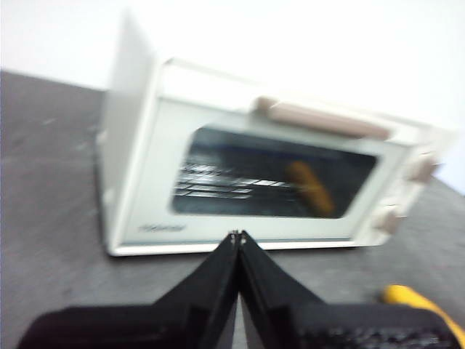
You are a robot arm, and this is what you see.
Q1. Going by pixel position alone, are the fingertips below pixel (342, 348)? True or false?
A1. false

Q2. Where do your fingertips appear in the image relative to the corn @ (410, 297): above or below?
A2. above

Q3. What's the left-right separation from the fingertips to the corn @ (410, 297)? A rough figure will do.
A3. right 20 cm

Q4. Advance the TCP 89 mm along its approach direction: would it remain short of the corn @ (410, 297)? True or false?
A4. true

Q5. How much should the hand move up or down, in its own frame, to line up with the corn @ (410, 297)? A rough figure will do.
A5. down 19 cm

